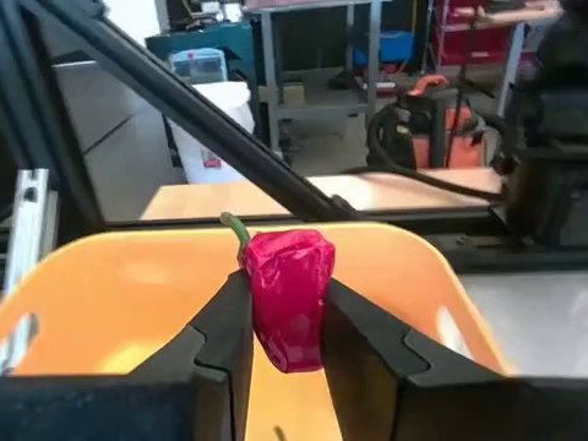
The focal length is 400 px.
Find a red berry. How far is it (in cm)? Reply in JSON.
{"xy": [287, 294], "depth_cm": 9.7}
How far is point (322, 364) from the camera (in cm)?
9.8
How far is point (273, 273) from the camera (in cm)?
9.7
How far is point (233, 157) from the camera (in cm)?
25.7
